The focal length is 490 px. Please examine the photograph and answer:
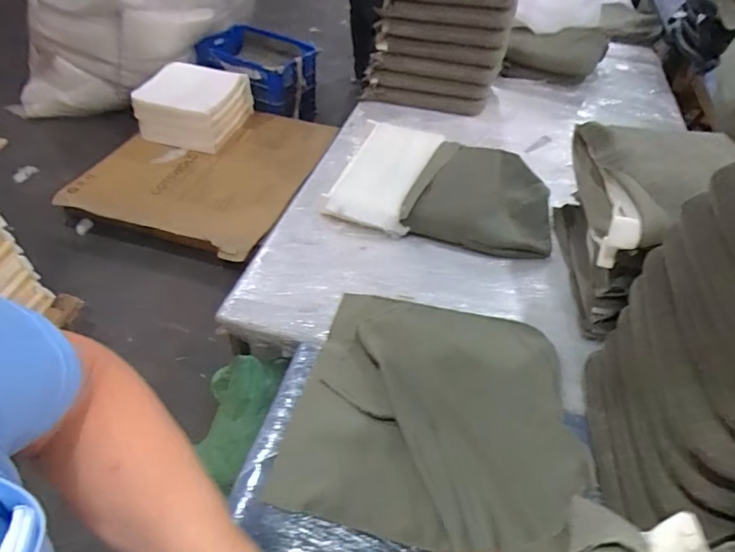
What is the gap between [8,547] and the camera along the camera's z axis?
235 millimetres

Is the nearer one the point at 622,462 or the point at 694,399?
the point at 694,399

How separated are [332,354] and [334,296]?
17.1 cm

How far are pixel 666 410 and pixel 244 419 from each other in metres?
0.806

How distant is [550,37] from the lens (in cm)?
202.7

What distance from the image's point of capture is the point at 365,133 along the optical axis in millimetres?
1557

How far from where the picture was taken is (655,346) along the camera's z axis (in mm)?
750

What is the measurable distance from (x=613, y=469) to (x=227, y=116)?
7.762 feet

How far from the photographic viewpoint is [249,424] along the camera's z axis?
1.075 meters

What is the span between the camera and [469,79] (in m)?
1.713

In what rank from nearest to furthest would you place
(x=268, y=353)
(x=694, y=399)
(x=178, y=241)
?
(x=694, y=399)
(x=268, y=353)
(x=178, y=241)

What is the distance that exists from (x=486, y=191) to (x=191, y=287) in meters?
1.263

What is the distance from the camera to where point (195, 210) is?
85.40 inches

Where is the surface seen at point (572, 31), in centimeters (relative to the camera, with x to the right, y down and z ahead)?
(86.1, -102.6, 205.8)

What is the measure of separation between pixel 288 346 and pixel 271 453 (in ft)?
0.818

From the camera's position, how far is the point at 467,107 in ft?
5.795

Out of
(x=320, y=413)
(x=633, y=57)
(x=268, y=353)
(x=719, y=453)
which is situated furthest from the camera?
(x=633, y=57)

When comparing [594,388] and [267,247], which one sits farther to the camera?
[267,247]

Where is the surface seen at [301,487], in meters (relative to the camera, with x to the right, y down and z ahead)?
(-0.104, 0.335, 0.777)

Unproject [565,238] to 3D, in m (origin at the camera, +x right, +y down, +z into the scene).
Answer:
(0.525, -0.100, 1.300)

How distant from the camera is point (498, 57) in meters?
1.645

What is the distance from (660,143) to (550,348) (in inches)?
20.74

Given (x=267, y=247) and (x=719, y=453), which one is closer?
(x=719, y=453)
